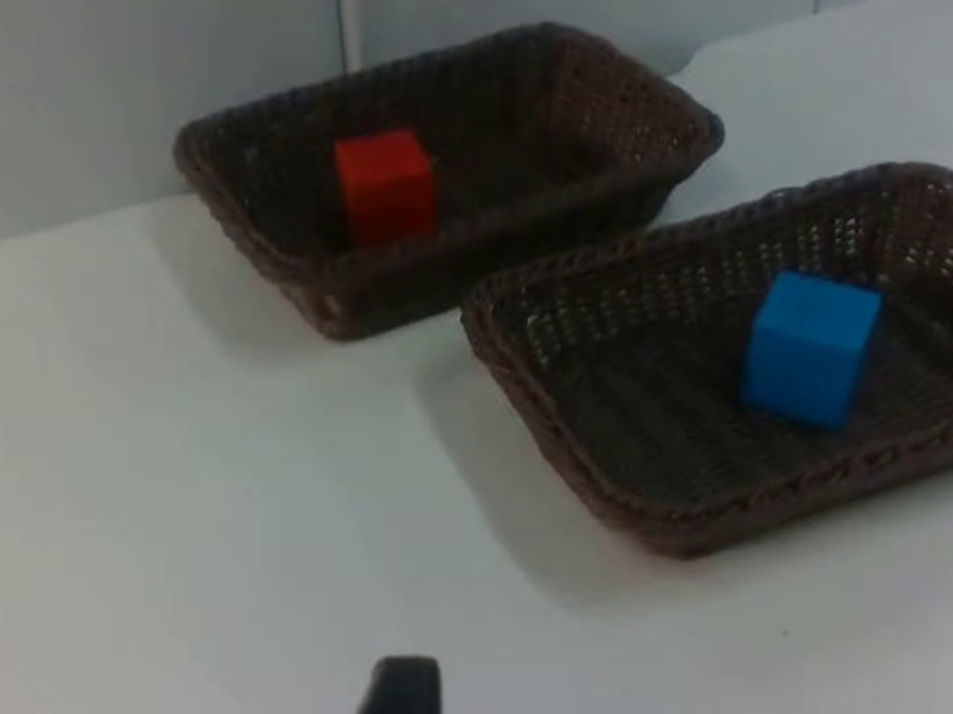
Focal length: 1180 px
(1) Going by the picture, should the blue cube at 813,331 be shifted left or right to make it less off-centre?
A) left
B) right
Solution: A
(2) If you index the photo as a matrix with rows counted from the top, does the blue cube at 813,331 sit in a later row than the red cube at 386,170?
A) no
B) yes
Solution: B
